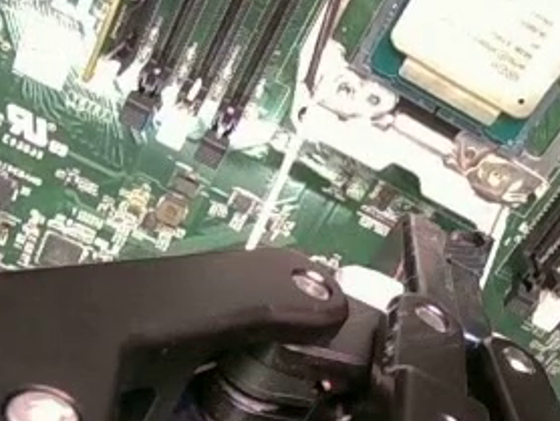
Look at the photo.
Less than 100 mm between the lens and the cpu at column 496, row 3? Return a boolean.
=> false
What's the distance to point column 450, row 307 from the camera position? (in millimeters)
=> 135 mm
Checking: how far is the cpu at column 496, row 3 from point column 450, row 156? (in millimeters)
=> 40 mm
